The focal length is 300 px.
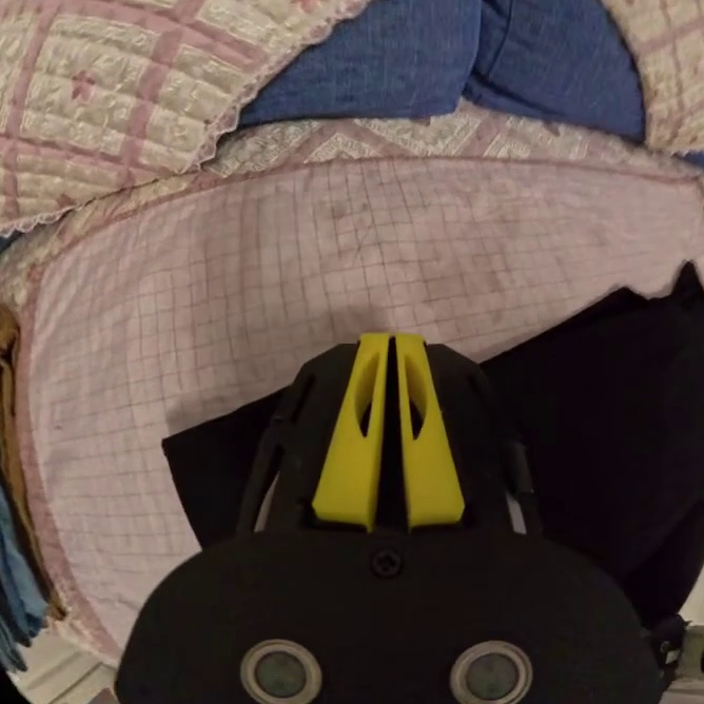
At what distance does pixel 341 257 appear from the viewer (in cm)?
33.1

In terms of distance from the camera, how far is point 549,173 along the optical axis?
37.1 centimetres

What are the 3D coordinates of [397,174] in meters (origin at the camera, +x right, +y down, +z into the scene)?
(0.058, -0.243, 0.360)

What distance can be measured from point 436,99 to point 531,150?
0.636 feet

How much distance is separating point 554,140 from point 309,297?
564 mm

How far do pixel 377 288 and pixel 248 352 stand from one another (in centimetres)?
15.8

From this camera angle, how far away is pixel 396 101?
13.59 inches

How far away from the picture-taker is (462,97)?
416mm

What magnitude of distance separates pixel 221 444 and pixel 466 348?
0.895ft

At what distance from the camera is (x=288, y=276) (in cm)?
32.7

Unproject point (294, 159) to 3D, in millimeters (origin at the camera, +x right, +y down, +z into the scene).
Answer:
(-89, -270, 366)

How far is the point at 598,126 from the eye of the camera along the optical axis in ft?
1.23

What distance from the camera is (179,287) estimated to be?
0.33 meters

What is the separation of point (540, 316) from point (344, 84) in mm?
405

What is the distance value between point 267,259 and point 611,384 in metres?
0.43

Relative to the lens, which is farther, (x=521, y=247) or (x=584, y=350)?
(x=521, y=247)

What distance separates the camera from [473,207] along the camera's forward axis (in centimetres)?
35.1

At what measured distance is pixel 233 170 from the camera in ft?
1.19

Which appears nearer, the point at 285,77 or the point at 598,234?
the point at 285,77

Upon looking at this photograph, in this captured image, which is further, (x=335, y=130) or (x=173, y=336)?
(x=335, y=130)

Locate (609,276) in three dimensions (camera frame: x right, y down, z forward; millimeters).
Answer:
(395, -114, 337)
